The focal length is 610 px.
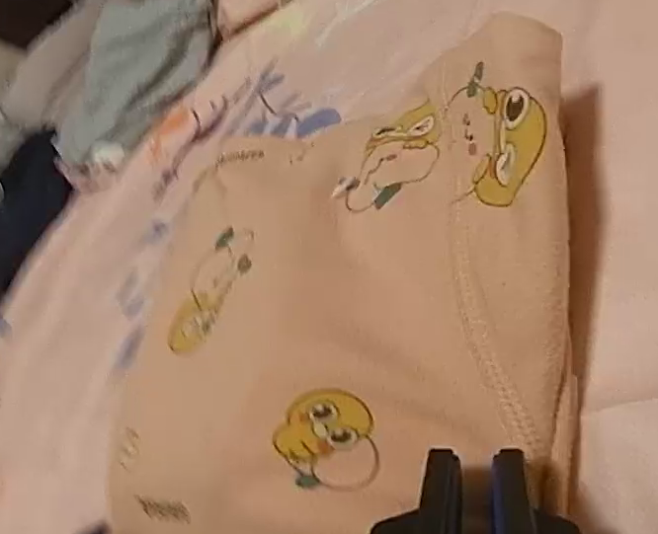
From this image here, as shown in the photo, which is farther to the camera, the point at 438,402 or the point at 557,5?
the point at 557,5

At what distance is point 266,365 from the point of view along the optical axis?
0.563 feet

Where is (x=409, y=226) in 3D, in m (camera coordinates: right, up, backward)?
(0.022, 0.011, -0.170)

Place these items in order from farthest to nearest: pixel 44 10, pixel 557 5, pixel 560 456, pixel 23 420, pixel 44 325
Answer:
pixel 44 10 > pixel 44 325 > pixel 23 420 > pixel 557 5 > pixel 560 456

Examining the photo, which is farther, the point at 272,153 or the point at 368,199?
the point at 272,153

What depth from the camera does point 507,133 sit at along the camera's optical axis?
0.159 m

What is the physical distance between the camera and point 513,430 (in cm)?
11.9

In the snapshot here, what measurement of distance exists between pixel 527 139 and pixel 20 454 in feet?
1.365

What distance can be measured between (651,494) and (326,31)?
421mm

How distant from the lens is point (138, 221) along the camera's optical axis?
1.610 feet

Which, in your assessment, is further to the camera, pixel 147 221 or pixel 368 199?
pixel 147 221

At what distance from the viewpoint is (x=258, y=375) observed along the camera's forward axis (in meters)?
0.172

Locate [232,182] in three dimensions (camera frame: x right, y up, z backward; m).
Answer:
(-0.043, 0.037, -0.263)

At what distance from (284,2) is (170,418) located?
51.0 cm

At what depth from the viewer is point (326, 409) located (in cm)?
14.9

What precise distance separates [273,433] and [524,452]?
69mm

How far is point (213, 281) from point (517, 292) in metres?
0.121

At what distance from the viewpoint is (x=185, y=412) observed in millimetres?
190

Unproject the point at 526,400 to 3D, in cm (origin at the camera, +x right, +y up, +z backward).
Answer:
(4.1, -2.8, -12.1)

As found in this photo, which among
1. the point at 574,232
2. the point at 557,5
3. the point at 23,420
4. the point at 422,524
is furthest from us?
the point at 23,420

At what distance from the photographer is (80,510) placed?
0.274m

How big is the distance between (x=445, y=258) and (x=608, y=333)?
0.046 meters

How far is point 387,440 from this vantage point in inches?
5.31
